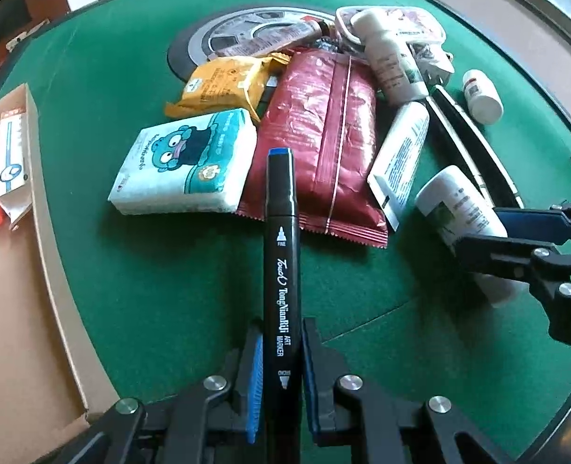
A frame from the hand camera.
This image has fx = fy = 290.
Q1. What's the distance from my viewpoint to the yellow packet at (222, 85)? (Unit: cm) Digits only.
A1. 16.4

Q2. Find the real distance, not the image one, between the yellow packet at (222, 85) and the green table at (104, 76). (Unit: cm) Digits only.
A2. 16.8

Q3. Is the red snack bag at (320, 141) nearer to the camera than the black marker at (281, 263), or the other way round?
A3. black marker

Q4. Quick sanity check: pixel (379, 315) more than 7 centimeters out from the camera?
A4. Yep.

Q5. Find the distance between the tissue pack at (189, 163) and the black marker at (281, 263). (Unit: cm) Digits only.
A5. 6.9

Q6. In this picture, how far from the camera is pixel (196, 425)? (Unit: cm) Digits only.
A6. 5.7

